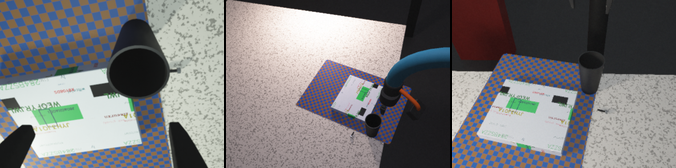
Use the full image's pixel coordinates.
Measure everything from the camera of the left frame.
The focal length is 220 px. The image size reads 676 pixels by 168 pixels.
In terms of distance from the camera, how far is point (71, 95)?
0.37m

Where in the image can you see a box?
(71, 110)

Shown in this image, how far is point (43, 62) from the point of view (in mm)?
364

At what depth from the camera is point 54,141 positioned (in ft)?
1.44

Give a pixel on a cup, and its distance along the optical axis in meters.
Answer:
(138, 64), 0.301 meters

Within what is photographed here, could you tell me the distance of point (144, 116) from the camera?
16.36 inches

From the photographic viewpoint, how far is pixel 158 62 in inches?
10.55

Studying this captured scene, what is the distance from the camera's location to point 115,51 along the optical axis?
22.6 centimetres

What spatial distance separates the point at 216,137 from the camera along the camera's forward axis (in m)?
0.44

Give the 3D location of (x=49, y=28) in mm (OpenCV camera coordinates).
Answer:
(-90, -80, 330)

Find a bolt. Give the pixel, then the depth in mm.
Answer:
(176, 70), 347 mm

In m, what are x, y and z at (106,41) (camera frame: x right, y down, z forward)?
(-0.008, -0.064, 0.334)

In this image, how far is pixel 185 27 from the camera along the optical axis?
0.31 m

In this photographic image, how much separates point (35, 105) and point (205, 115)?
1.002 ft
